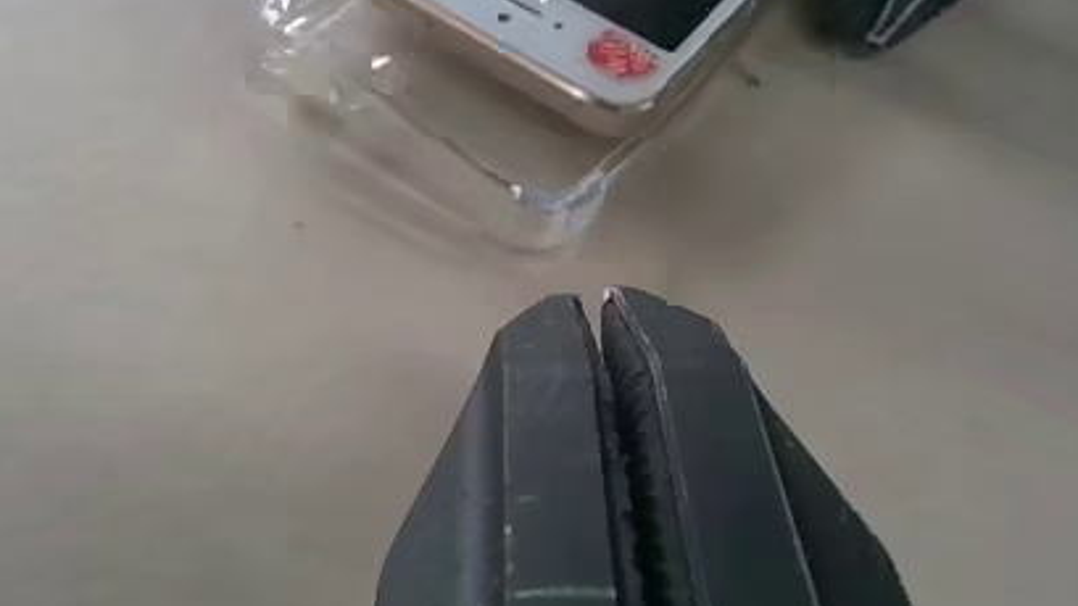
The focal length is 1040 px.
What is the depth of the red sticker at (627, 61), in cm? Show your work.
Actual span ≈ 1.0 cm
Edge pixels: (590, 42), (651, 73)
Span in the image = √((651 − 590)² + (73 − 42)²) = 68 px
Distance = focal length × actual span ÷ span in the image = 1040 × 1.0 ÷ 68 = 15.3 cm
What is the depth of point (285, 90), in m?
0.15
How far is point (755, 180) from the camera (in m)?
0.15
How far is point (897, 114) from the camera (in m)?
0.17
